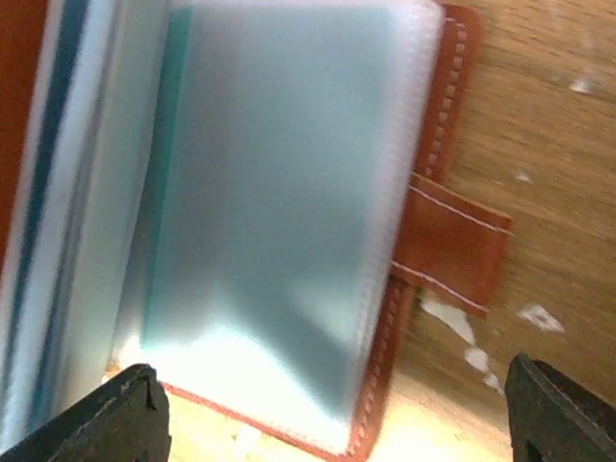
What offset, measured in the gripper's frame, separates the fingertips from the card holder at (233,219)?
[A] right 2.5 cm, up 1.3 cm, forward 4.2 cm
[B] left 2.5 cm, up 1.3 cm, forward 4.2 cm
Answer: [B] left 2.5 cm, up 1.3 cm, forward 4.2 cm
